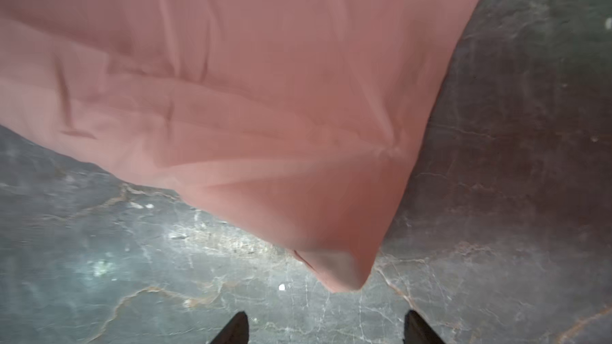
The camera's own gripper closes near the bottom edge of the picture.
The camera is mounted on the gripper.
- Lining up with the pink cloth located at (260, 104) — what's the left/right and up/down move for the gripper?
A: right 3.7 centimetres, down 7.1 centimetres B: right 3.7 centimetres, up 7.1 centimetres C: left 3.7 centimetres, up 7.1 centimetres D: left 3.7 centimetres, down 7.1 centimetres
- C: left 3.7 centimetres, up 7.1 centimetres
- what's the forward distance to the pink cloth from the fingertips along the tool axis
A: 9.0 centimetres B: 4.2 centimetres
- A: 9.0 centimetres
